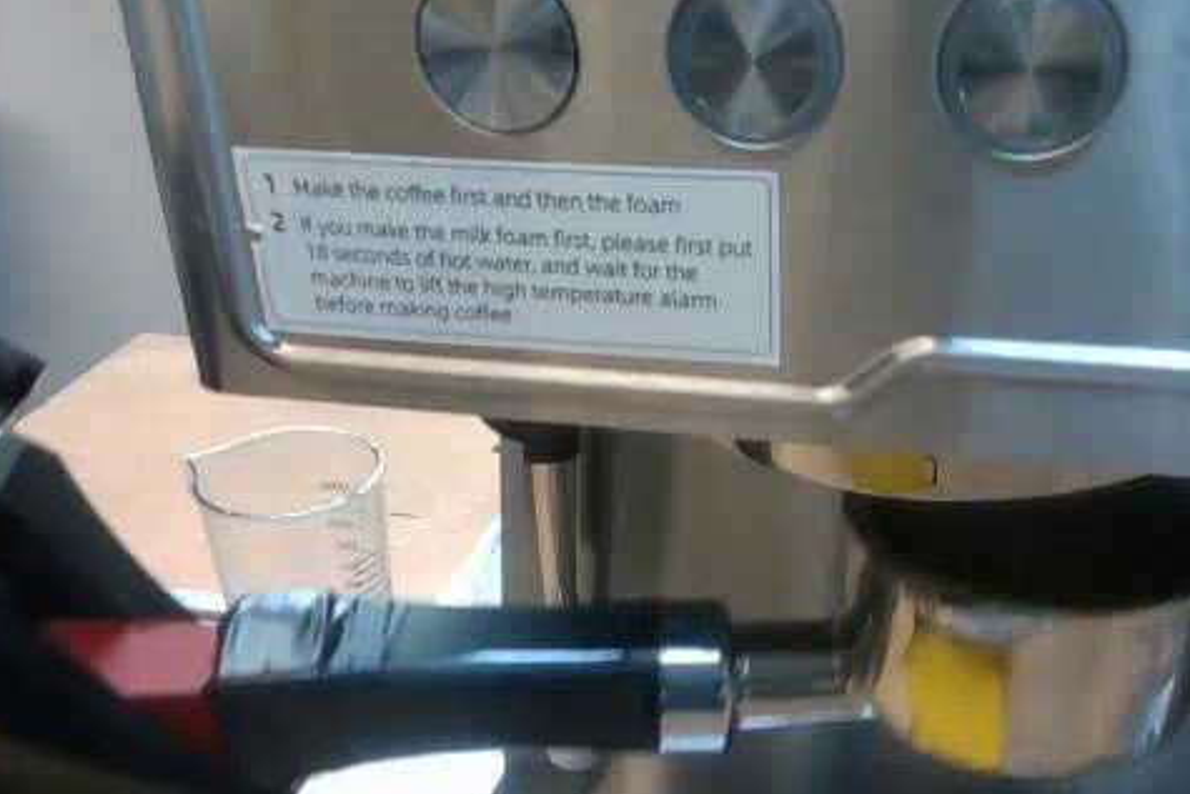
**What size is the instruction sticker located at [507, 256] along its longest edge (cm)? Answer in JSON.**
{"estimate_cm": 7.0}

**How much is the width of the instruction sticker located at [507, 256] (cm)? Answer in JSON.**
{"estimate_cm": 2.5}

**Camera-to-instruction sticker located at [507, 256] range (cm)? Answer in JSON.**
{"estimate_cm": 19.4}

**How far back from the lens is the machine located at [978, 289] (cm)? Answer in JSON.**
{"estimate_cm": 18.2}

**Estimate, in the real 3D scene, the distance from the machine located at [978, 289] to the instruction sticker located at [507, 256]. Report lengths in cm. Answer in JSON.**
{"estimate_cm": 5.9}

